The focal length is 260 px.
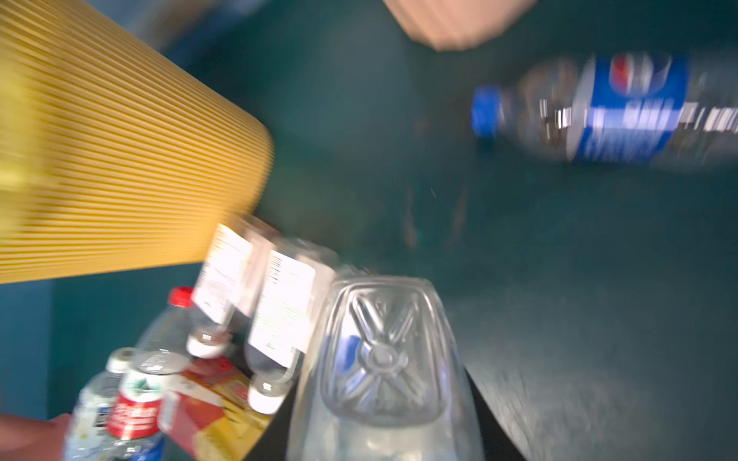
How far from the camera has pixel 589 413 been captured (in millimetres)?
186

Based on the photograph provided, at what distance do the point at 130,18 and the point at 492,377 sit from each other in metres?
0.588

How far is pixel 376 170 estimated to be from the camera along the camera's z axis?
0.277 metres

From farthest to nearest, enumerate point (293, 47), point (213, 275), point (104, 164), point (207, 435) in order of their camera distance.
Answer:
1. point (293, 47)
2. point (213, 275)
3. point (207, 435)
4. point (104, 164)

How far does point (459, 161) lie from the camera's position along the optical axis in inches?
9.57

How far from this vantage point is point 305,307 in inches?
9.67

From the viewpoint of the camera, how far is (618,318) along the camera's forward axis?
7.30 inches

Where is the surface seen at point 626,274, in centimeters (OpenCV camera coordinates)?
(18.4, 4.3, 18.6)

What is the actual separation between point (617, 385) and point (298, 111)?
0.385 m

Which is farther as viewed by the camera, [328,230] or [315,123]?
[315,123]

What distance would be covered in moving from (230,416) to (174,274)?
0.237 meters

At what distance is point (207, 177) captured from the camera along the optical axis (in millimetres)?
274

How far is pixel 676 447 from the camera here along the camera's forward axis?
0.548ft

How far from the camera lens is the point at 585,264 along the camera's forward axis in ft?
0.643

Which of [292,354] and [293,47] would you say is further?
[293,47]

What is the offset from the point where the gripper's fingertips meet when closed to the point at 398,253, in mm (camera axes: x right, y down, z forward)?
(28, -11, 162)

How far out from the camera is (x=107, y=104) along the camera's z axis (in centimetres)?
18.8

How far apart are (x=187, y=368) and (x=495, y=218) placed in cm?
35.6

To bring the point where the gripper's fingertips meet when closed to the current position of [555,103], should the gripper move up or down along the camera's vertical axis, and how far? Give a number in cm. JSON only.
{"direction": "up", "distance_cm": 11.6}

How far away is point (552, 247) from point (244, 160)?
0.325m

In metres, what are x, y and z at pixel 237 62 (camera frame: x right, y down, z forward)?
(-0.204, -0.212, 0.393)

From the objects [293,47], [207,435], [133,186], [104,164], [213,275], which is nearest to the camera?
[104,164]

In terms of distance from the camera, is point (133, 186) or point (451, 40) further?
point (451, 40)

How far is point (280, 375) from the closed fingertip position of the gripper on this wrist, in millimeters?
201

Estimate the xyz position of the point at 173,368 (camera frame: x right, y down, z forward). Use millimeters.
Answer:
(-241, 180, 313)

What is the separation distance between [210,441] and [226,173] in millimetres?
246

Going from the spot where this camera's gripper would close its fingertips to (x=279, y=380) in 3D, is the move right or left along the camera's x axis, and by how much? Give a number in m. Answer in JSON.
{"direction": "left", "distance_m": 0.087}
